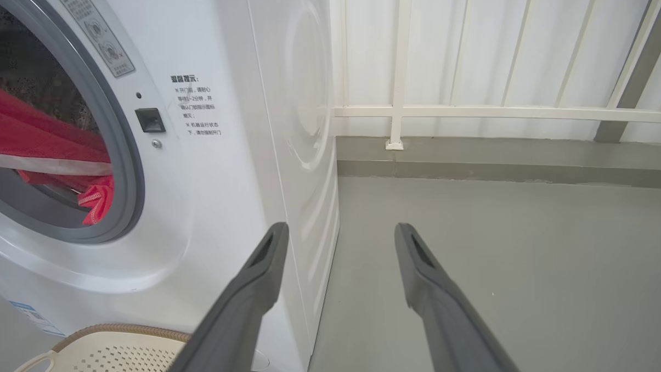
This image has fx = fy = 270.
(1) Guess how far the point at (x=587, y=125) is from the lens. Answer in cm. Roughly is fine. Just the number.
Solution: 117
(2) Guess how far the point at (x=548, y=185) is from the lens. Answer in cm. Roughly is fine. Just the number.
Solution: 101
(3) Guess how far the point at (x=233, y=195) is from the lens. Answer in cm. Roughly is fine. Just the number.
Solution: 26
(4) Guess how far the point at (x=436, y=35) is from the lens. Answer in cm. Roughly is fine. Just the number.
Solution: 108
